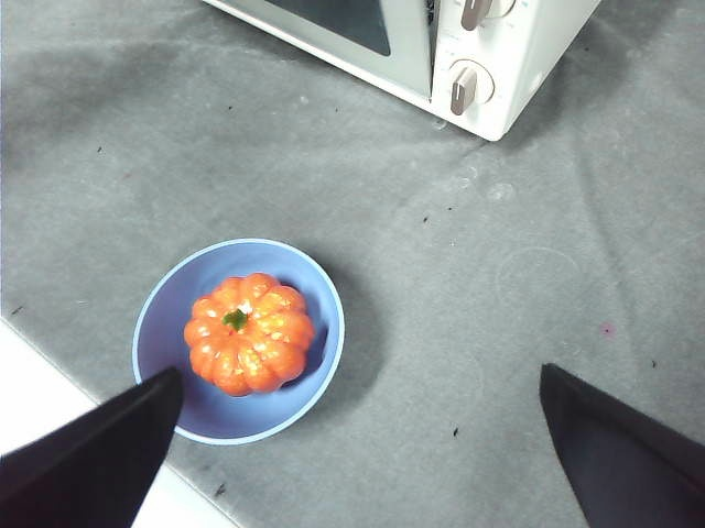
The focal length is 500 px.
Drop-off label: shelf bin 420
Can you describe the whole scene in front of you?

A blue bowl holding a shiny orange pumpkin with a green stem sits on a grey, cloth-like surface. Part of a white appliance with knobs, which looks like a toaster oven, is at the top, and a white surface shows at the lower left. Two dark gripper fingers reach in from the lower left and lower right.

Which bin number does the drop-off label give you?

The label gives bin number 420.

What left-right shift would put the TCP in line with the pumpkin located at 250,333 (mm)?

left: 71 millimetres

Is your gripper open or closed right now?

My gripper is open.

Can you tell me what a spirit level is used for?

A spirit level is used to check whether a surface is perfectly horizontal or vertical.

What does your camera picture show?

It shows an orange pumpkin in a blue bowl on a grey surface, with part of a white appliance with knobs above and two dark gripper fingers at the lower edges.

